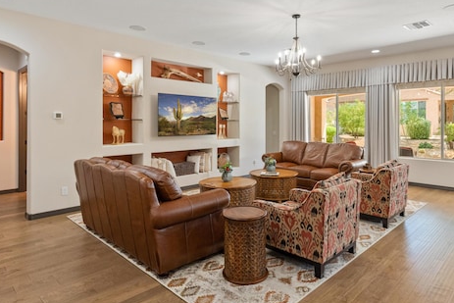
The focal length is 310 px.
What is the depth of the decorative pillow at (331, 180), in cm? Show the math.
Opposite edges: (313, 189), (347, 174)
Physical size: about 35.1 cm
Apparent size = sqrt((347 - 313)^2 + (189 - 174)^2) = 37 px
Distance from the camera = focal length * physical size / apparent size = 310 * 35.1 / 37 = 294.1 cm
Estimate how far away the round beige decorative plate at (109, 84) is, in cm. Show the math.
Opposite edges: (109, 73), (109, 94)
Physical size: about 36.1 cm
Apparent size = 94 - 73 = 21 px
Distance from the camera = focal length * physical size / apparent size = 310 * 36.1 / 21 = 532.9 cm
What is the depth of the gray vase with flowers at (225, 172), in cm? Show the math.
Opposite edges: (224, 162), (229, 181)
Physical size: about 27.8 cm
Apparent size = sqrt((229 - 224)^2 + (181 - 162)^2) = 20 px
Distance from the camera = focal length * physical size / apparent size = 310 * 27.8 / 20 = 430.9 cm
